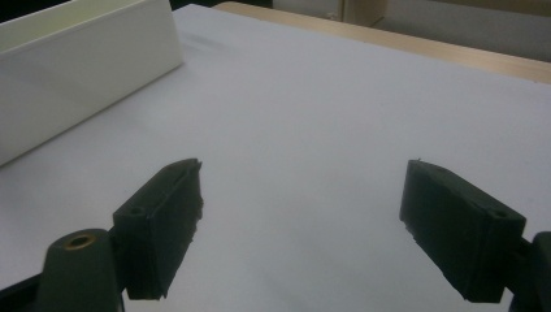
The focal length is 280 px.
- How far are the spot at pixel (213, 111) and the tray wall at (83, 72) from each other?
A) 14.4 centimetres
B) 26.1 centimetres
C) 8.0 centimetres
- A
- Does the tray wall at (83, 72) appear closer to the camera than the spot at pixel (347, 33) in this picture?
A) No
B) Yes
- B
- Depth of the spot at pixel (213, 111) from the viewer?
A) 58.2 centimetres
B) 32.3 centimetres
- B
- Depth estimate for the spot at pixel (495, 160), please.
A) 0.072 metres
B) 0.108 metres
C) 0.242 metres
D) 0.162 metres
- C
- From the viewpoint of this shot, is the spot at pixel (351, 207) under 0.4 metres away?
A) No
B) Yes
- B
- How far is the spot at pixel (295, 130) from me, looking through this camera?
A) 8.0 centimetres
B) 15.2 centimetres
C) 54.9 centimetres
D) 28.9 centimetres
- D
